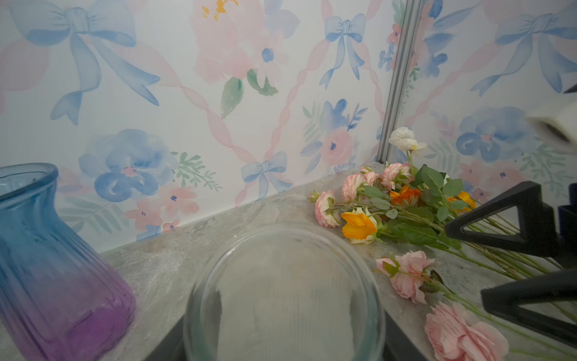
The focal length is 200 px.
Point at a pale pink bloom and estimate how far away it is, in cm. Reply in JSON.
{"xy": [329, 220], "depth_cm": 44.2}
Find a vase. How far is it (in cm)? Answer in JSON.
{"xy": [67, 300], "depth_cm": 23.0}
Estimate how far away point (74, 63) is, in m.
0.32
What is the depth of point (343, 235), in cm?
43.2
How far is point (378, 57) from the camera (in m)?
0.63
